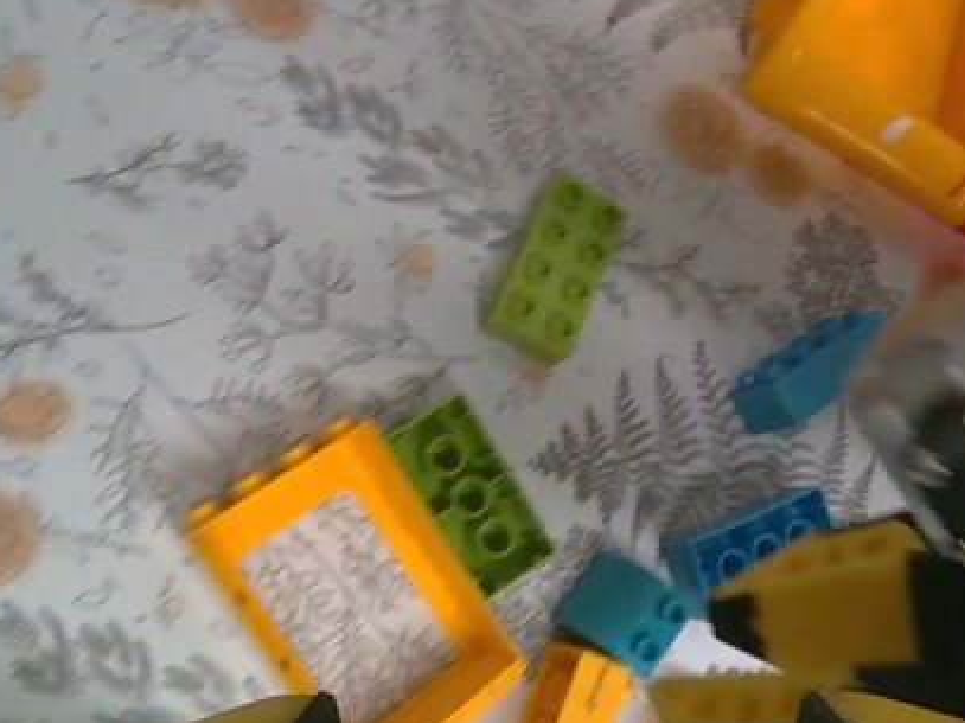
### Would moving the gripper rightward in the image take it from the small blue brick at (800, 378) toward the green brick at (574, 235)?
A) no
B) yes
A)

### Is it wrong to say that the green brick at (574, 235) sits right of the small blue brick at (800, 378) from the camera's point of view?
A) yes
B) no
A)

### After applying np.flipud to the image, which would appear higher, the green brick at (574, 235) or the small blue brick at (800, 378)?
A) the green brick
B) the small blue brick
B)

